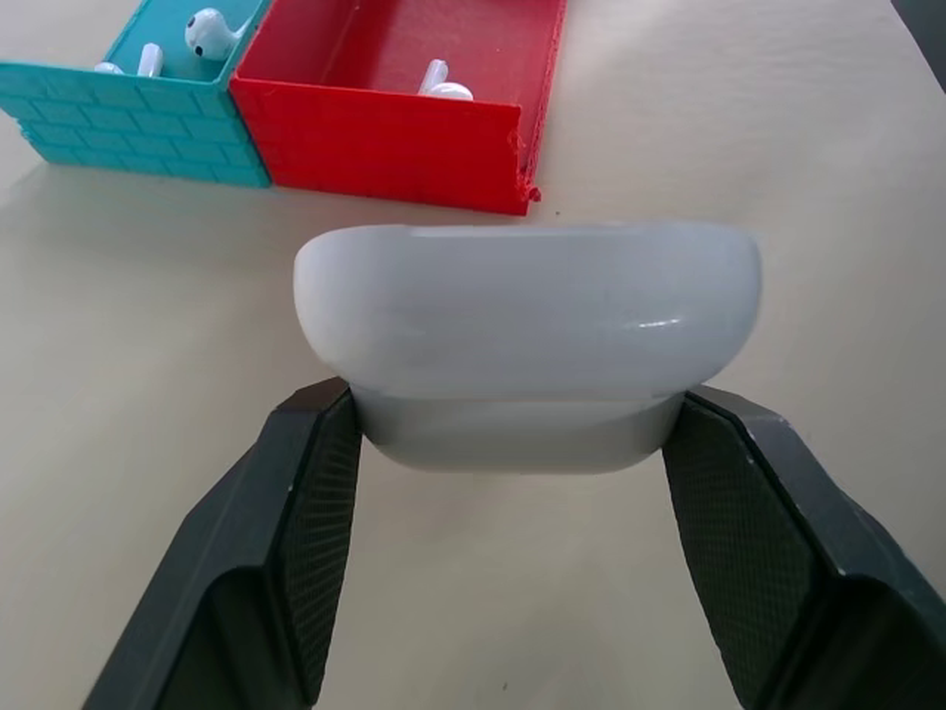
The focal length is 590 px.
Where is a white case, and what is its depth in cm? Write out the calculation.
Pixel: (526, 339)
Edge pixels: (316, 350), (743, 346)
Apparent size = √((743 - 316)² + (350 - 346)²) = 427 px
Physical size ≈ 5.3 cm
Distance from the camera = focal length · physical size / apparent size = 590 · 5.3 / 427 = 7.3 cm
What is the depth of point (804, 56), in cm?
23.2
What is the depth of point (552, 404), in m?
0.08
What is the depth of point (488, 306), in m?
0.07
